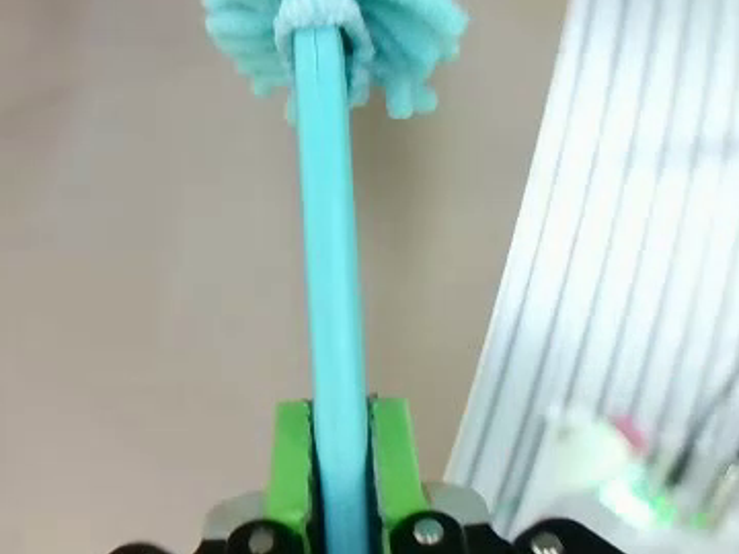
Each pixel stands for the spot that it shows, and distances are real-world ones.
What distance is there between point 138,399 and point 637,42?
49.7 centimetres

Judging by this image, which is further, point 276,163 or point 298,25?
point 276,163

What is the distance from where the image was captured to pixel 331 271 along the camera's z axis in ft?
0.42

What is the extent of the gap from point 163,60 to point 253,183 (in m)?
0.10

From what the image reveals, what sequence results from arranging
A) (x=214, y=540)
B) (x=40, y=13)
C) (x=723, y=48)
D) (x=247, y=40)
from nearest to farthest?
(x=214, y=540) < (x=247, y=40) < (x=40, y=13) < (x=723, y=48)

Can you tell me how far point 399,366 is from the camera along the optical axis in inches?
18.25

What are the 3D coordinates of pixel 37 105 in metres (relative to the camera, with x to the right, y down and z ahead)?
(-0.222, -0.114, 0.457)

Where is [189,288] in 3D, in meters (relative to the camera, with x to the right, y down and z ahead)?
(-0.113, 0.008, 0.461)

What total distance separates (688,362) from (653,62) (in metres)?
0.26

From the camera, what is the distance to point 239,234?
461 millimetres

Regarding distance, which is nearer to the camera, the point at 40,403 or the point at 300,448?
the point at 300,448

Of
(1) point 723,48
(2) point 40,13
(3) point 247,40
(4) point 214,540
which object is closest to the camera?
(4) point 214,540

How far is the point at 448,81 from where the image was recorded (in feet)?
1.51

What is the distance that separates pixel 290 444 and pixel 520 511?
52.3 cm

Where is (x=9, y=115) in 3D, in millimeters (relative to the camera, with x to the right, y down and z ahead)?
(-244, -108, 457)

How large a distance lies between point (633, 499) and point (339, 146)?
0.51 m

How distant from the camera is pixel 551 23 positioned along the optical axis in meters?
0.46

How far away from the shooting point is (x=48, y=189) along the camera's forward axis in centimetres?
45.8

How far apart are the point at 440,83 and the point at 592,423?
0.32 metres

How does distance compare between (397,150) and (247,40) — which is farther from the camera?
(397,150)

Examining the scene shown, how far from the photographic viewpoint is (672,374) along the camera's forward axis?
0.61 metres

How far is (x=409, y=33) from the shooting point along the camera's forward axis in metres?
0.14

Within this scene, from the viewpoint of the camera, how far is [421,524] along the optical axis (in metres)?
0.11
